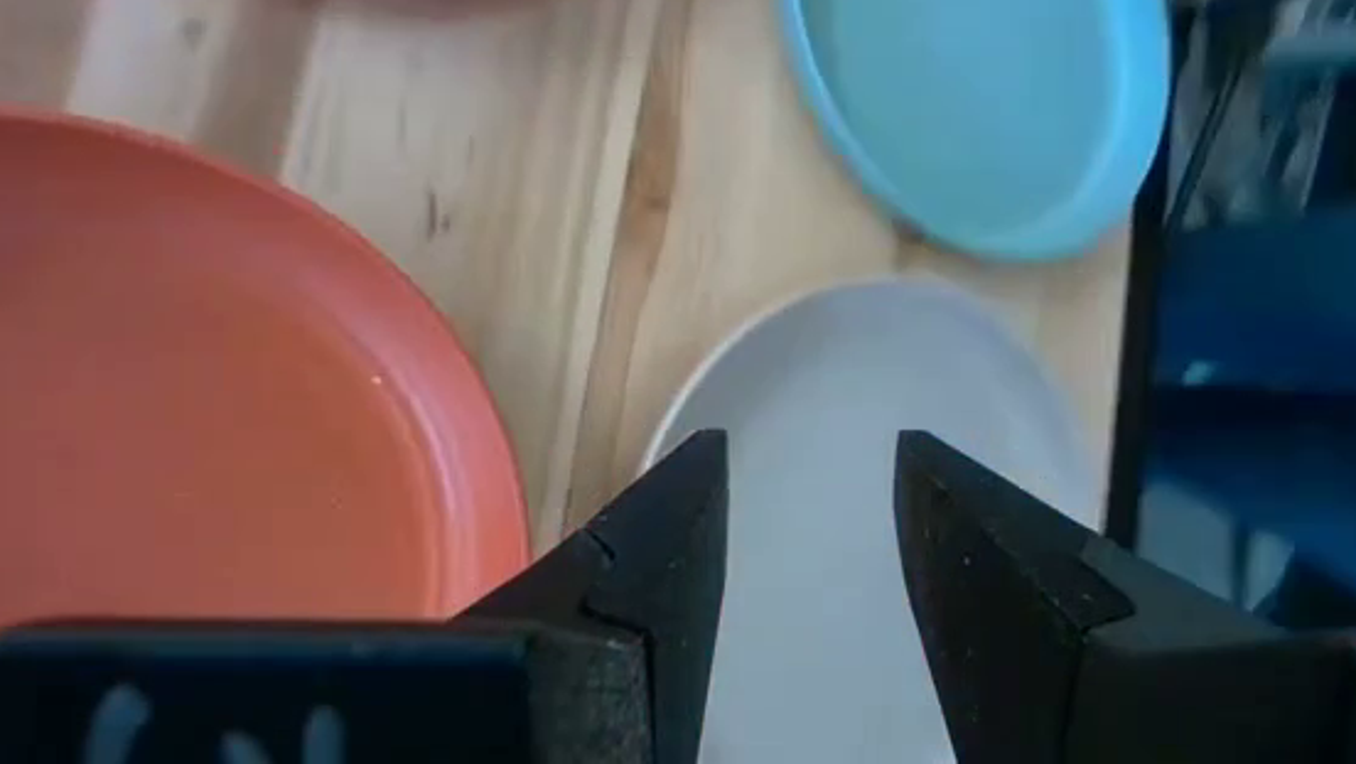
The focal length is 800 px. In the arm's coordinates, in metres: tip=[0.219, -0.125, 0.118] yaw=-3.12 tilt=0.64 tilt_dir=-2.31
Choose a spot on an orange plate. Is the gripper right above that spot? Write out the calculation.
Orange plate: pixel (234, 448)
Spot straight below the gripper: (573, 436)
Error right in the picture ≈ -0.082 m
Error up in the picture ≈ -0.001 m
Picture right, in the arm's axes = (cos(yaw), sin(yaw)) = (cos(-3.12), sin(-3.12)) = (-1.000, -0.022)
Picture up, in the arm's axes = (-sin(yaw), cos(yaw)) = (0.022, -1.000)
Move = error right * picture right + error up * picture up = -0.082 * (-1.000, -0.022) + (-0.001) * (0.022, -1.000) = (0.082, 0.003) m
Goal = tip + move = (0.219, -0.125) + (0.082, 0.003) = (0.301, -0.122) m
Length of the move = sqrt(0.082^2 + 0.003^2) = 0.082 m
Lined up (within 0.02 m)? 0.082 >= 0.02, so no
